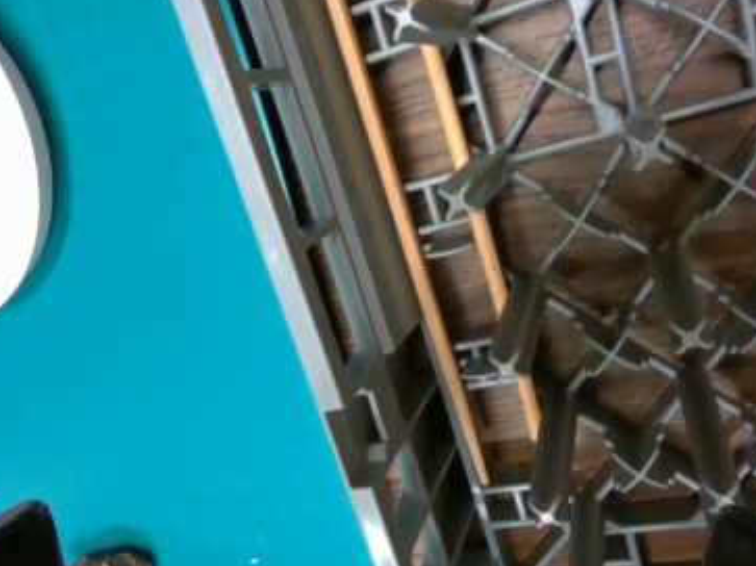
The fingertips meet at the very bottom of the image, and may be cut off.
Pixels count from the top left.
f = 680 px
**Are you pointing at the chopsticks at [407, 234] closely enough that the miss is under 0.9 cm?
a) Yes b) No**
b

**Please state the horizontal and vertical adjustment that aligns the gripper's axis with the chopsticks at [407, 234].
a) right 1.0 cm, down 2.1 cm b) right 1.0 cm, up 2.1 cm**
a

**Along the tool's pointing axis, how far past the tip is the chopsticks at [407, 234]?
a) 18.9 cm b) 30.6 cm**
a

